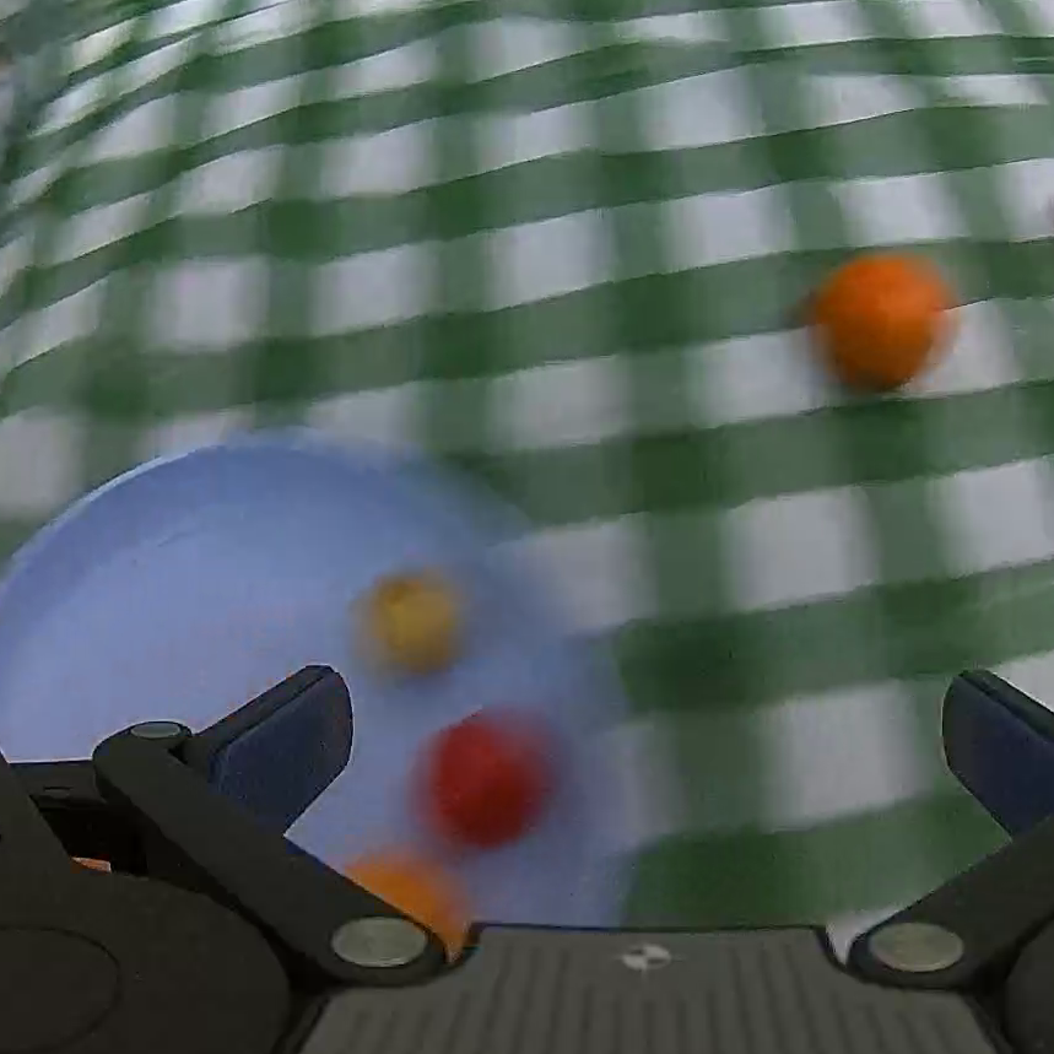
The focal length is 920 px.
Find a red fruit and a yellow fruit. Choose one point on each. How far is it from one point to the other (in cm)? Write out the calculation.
Red fruit: pixel (490, 776), depth ≈ 19.2 cm
Yellow fruit: pixel (412, 620), depth ≈ 21.6 cm
Difference across the image ≈ 3.8 cm
Depth difference = 21.6 − 19.2 = 2.4 cm
Distance = √(difference across the image² + depth difference²) = √(3.8² + 2.4²) = 4.5 cm
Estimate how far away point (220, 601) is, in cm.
23.1
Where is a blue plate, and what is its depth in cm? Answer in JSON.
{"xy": [189, 546], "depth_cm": 23.6}
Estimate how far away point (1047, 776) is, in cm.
10.0
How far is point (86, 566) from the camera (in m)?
0.227
